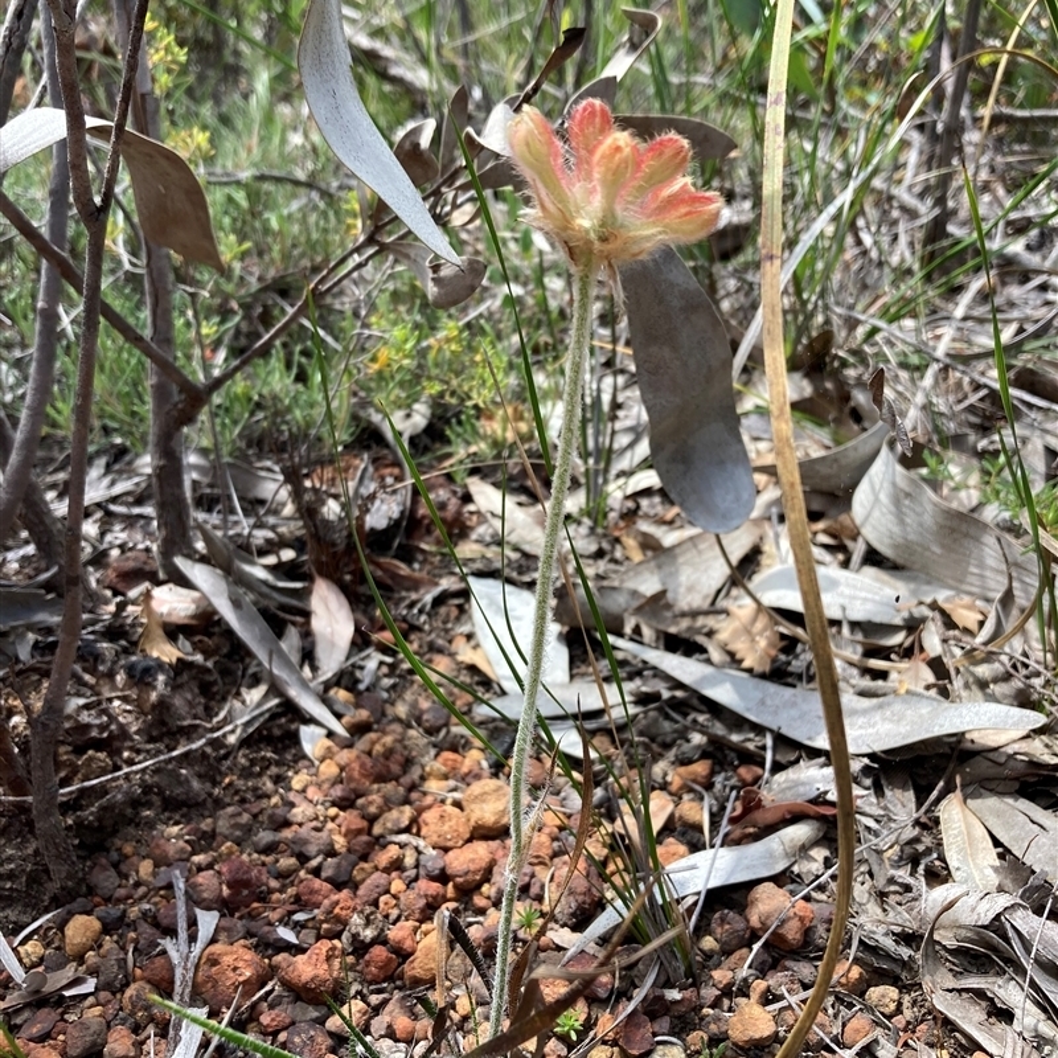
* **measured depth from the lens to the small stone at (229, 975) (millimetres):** 358
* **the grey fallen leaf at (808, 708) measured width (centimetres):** 1.6
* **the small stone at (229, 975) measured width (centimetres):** 1.5
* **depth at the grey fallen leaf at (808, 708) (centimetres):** 41.8
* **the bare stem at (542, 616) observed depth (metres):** 0.286
